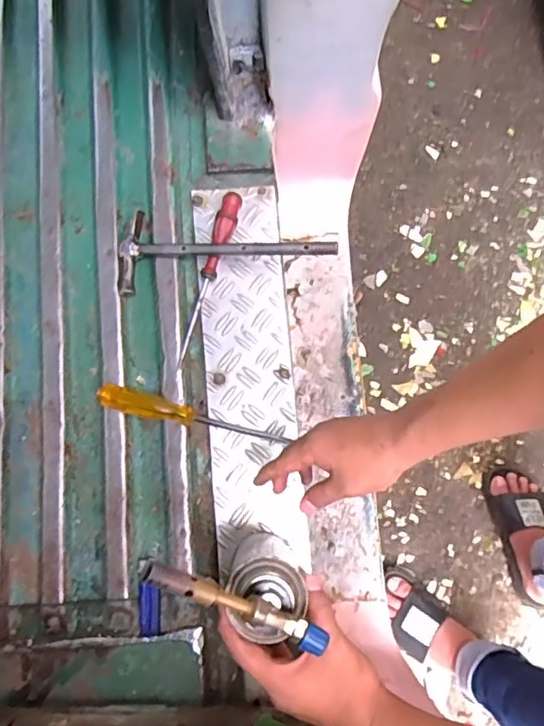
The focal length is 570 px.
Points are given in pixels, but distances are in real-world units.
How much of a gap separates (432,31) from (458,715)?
1.46 m

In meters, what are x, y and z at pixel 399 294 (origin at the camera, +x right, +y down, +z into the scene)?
(0.269, -0.146, 1.210)

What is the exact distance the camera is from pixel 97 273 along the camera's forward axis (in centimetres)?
68.0

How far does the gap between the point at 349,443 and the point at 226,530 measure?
21.9cm

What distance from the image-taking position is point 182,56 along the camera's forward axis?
731 mm

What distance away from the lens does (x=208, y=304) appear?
2.205ft

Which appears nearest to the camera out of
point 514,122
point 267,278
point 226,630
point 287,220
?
point 226,630

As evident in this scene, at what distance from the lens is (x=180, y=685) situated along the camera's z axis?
1.924ft

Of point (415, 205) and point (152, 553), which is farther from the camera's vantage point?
point (415, 205)

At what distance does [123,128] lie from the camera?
2.337 feet

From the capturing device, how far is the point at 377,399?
1164mm

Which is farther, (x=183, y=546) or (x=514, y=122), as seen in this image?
(x=514, y=122)

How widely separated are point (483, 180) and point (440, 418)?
1.03m

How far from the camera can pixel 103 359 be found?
666 mm

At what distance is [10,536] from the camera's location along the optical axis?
0.62 metres

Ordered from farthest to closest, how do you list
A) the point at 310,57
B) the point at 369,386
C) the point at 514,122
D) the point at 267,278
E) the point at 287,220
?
1. the point at 514,122
2. the point at 369,386
3. the point at 287,220
4. the point at 267,278
5. the point at 310,57

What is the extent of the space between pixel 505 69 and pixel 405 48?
10.35 inches

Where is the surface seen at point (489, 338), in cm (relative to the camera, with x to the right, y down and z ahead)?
(44.9, -5.0, 118.8)

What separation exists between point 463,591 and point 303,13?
97.6 centimetres

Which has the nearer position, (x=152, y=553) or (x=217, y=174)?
(x=152, y=553)

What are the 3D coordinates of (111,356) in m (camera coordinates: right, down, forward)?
(-0.188, -0.008, 0.663)

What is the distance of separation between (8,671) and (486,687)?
2.249 ft

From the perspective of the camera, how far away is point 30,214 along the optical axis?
69.7 cm
